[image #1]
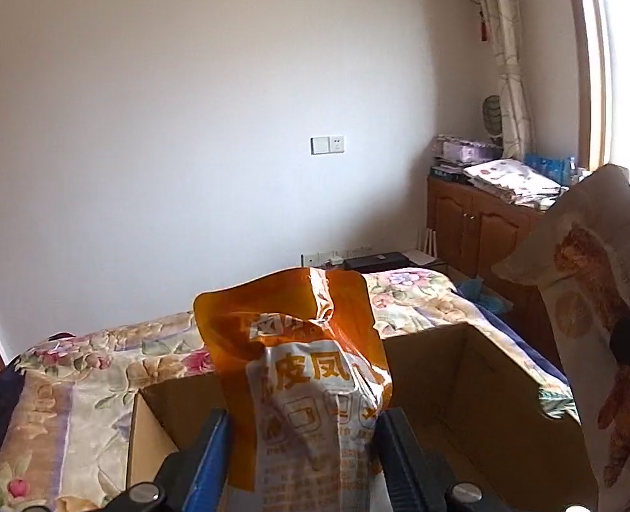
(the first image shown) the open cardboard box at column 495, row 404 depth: 30.0 cm.
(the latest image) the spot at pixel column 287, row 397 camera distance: 10.6 cm.
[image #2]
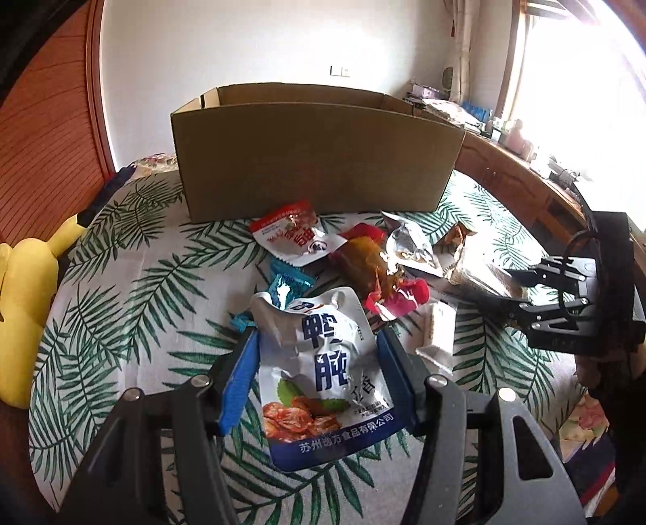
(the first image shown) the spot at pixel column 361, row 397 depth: 10.8 cm.
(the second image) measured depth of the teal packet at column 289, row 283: 17.6 cm.
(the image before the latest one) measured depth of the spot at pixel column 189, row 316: 114.3 cm.
